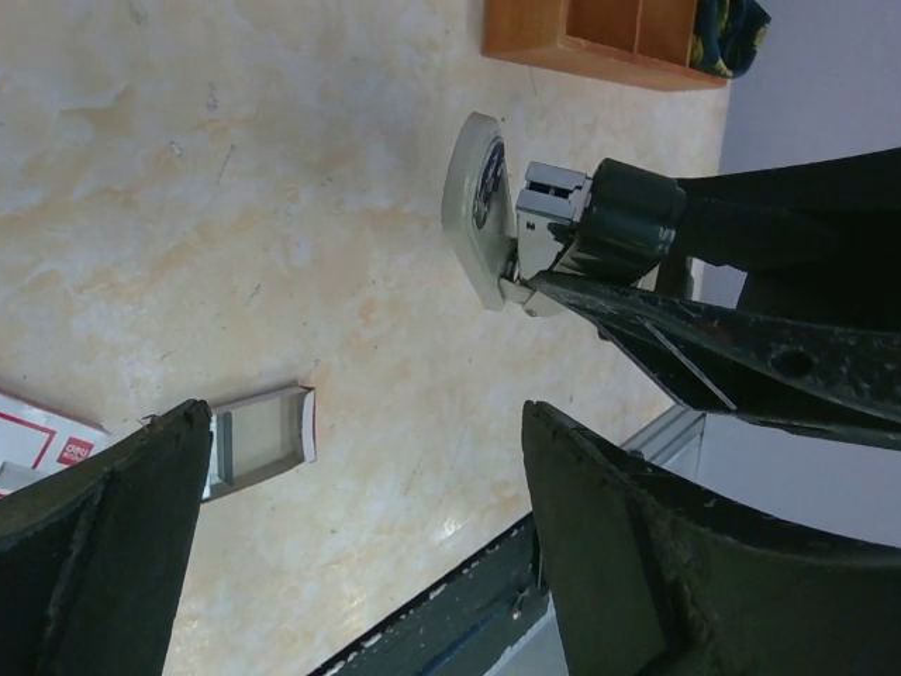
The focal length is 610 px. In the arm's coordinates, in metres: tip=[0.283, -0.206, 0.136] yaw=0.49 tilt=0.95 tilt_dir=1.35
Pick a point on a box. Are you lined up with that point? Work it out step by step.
Box: at (265, 426)
Spot straight below the gripper: (150, 339)
Gap right in the picture ≈ 0.055 m
Gap up in the picture ≈ -0.050 m
Picture right, in the arm's axes = (cos(yaw), sin(yaw)) = (cos(0.49), sin(0.49)) = (0.882, 0.471)
Picture up, in the arm's axes = (-sin(yaw), cos(yaw)) = (-0.471, 0.882)
Move = gap right × picture right + gap up × picture up = 0.055 × (0.882, 0.471) + (-0.050) × (-0.471, 0.882) = (0.072, -0.018) m
New position = tip + move = (0.283, -0.206) + (0.072, -0.018) = (0.355, -0.224) m
Length of the move = √(0.072² + (-0.018)²) = 0.074 m
Lined up (within 0.02 m)? 0.074 ≥ 0.02, so no
